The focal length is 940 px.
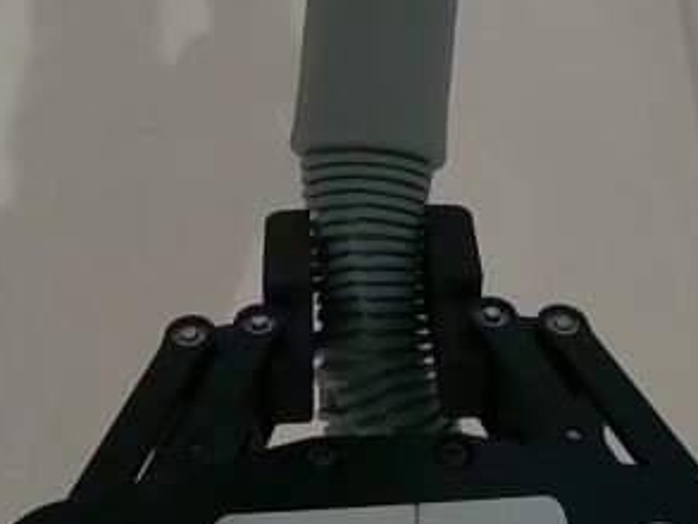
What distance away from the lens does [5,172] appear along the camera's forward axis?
0.770 ft

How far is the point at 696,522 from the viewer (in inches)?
4.31

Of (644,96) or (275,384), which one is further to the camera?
(644,96)

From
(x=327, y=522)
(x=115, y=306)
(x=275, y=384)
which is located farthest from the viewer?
(x=115, y=306)

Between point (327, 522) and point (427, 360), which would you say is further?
point (427, 360)

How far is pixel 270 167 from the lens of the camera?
26.6 cm

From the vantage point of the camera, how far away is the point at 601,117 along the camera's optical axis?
319mm

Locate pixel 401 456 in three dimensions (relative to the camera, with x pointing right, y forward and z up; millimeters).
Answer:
(6, 122, -24)

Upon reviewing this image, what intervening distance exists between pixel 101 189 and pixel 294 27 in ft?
0.24

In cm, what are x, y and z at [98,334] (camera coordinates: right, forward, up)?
(-6.6, 24.9, -1.9)

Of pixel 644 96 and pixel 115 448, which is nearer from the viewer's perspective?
pixel 115 448

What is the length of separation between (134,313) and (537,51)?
154mm

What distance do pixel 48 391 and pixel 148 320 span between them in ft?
0.10

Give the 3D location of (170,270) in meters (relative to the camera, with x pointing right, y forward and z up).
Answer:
(-0.048, 0.256, -0.002)

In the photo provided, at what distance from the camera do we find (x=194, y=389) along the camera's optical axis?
0.15 metres

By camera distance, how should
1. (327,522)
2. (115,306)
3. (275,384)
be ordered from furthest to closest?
(115,306)
(275,384)
(327,522)

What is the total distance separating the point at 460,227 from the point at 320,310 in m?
0.03

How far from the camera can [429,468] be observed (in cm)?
11.9

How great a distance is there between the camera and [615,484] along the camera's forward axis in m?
0.11

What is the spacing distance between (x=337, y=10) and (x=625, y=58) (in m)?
0.19

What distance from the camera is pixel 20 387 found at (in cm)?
24.2

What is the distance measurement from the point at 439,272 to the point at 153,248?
0.12 metres

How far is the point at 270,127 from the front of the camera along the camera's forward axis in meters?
0.27
